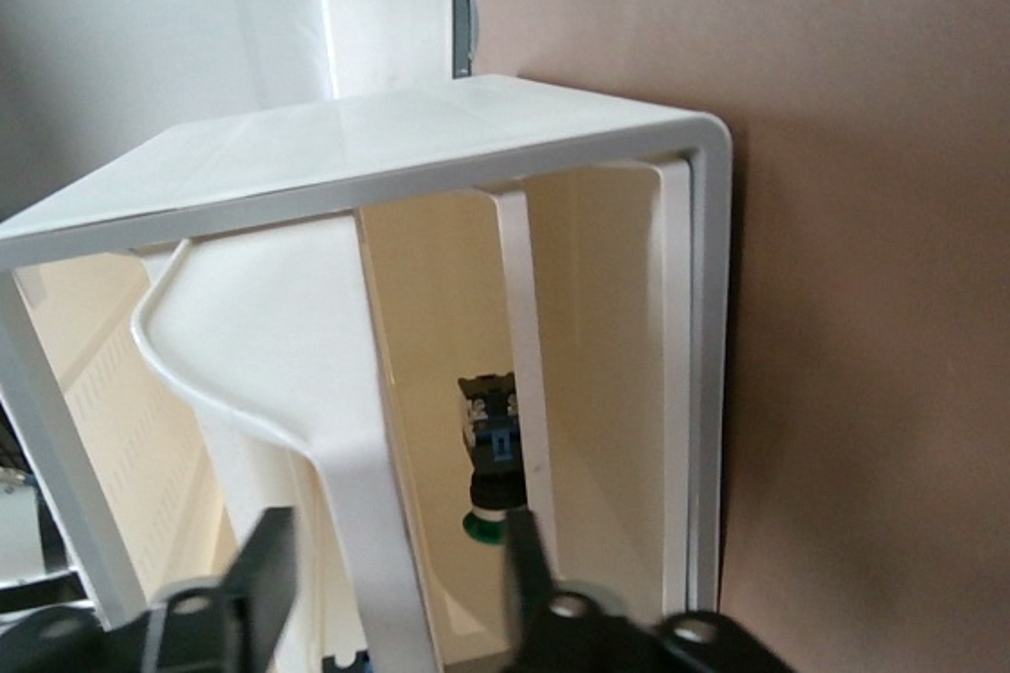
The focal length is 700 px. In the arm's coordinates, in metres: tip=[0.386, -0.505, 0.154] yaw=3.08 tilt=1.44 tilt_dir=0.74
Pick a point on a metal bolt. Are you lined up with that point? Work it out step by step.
Metal bolt: at (692, 630)
Where the gripper would land, going straight down: (990, 445)
Gap right in the image ~ 0.037 m (measured parallel to the ground, though from here the point appears left of the landing spot)
Gap up in the image ~ 0.051 m (measured parallel to the ground, though from here the point appears below the landing spot)
Image right, in the arm's axes = (cos(yaw), sin(yaw)) = (cos(3.08), sin(3.08)) = (-0.998, 0.062)
Image up, in the arm's axes = (-sin(yaw), cos(yaw)) = (-0.062, -0.998)
Move = gap right * image right + gap up * image up = 0.037 * (-0.998, 0.062) + 0.051 * (-0.062, -0.998) = (-0.040, -0.049) m
Target = tip + move = (0.386, -0.505) + (-0.040, -0.049) = (0.346, -0.554) m
Length of the move = sqrt((-0.040)**2 + (-0.049)**2) = 0.063 m
Lined up (within 0.02 m)? 0.063 >= 0.02, so no
